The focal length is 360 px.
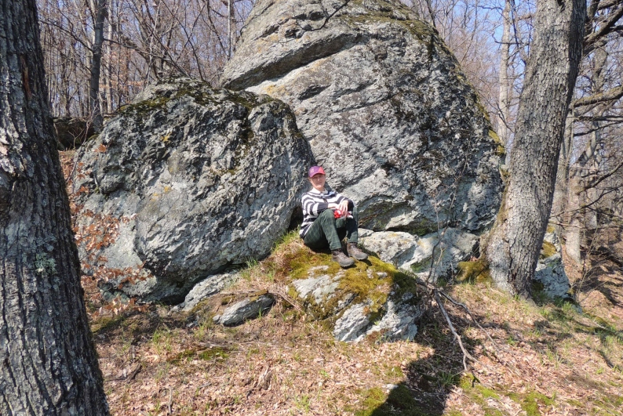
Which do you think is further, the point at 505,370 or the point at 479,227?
the point at 479,227

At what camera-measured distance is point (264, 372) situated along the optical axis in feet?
11.5

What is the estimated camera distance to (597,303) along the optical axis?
28.9ft

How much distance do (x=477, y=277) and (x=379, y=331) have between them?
266cm

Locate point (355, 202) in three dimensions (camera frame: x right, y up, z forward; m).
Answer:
(0.73, 0.09, 5.88)

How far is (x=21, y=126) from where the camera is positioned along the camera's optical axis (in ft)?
5.56

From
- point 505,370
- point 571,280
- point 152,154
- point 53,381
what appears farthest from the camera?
point 571,280

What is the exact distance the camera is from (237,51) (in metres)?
7.09

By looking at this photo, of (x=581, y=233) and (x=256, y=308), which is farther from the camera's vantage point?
(x=581, y=233)

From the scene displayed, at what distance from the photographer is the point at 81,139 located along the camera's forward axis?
8.29 m

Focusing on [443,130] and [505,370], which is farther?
[443,130]

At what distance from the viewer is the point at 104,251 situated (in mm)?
4804

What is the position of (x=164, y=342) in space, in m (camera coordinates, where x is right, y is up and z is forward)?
(-1.64, -1.50, 3.96)

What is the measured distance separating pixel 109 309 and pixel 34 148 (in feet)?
10.8

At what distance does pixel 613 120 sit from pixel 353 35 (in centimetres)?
649

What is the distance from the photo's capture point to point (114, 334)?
4115 mm

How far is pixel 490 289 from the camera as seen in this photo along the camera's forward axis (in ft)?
18.7

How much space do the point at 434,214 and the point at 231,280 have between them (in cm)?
354

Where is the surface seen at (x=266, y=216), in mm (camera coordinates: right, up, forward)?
(-657, -125, 5189)

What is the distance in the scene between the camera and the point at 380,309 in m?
4.14

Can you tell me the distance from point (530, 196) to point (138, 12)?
876 cm

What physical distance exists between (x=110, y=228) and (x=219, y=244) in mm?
1464

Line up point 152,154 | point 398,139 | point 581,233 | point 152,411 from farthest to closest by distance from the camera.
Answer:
point 581,233
point 398,139
point 152,154
point 152,411
